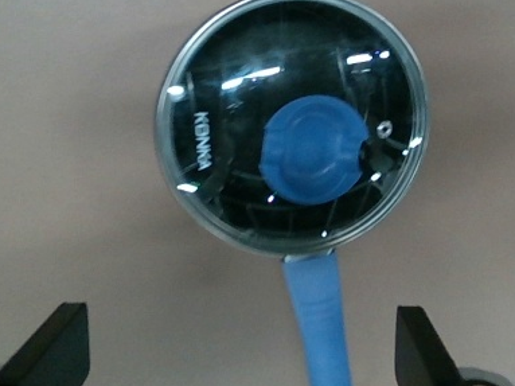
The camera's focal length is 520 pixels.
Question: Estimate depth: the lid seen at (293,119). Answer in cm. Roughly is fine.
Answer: Approximately 28 centimeters

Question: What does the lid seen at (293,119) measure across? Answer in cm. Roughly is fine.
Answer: Approximately 17 centimeters

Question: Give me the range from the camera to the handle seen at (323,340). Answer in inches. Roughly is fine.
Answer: Approximately 15 inches

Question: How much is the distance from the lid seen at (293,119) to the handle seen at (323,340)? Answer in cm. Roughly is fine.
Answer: Approximately 18 centimeters

